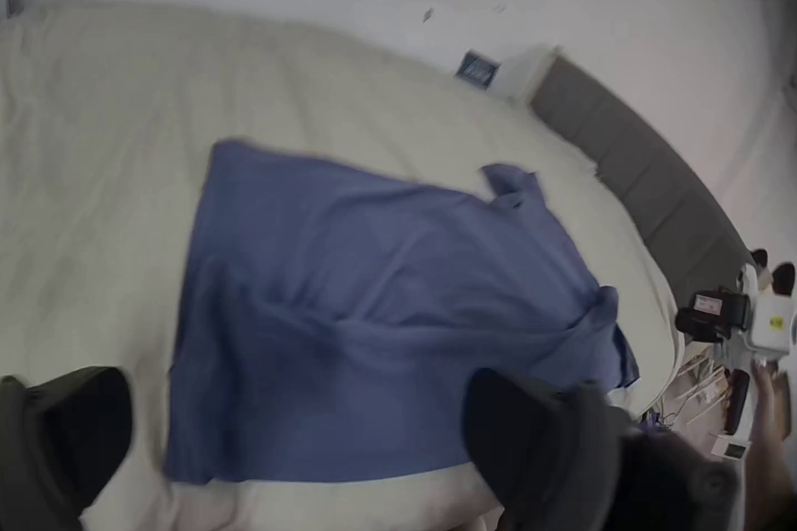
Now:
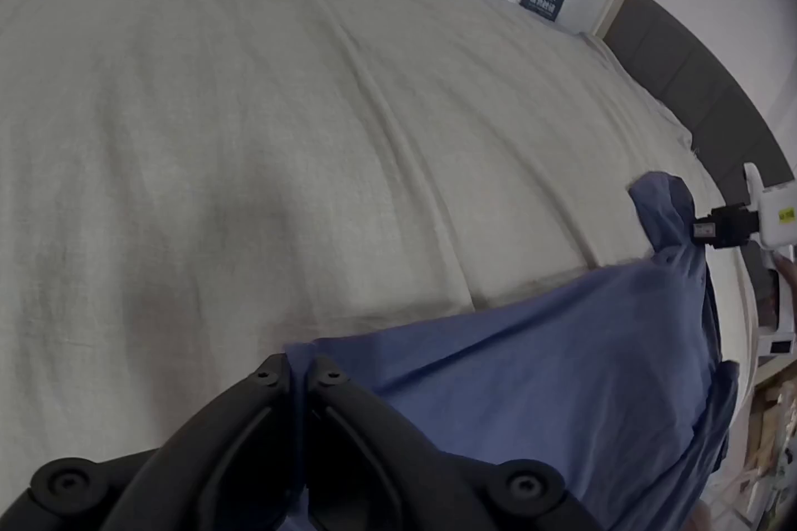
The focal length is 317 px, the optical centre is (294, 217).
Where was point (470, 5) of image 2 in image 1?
[400, 70]
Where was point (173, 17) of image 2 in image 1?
[207, 51]
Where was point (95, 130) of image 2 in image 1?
[171, 88]
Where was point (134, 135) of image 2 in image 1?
[191, 93]
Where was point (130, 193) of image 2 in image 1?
[189, 109]
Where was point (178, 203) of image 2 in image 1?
[209, 115]
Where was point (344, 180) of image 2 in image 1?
[278, 121]
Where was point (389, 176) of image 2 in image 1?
[299, 124]
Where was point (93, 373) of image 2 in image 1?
[164, 153]
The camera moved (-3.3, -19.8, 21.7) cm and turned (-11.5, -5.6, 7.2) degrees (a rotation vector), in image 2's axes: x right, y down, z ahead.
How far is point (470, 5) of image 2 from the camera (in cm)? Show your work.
Same point in image 1: (400, 70)
Lens distortion: too large to triangulate
Depth by eye ≈ 47.6 cm
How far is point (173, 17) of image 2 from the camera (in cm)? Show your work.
Same point in image 1: (207, 51)
Lens distortion: too large to triangulate
Depth by eye ≈ 29.5 cm
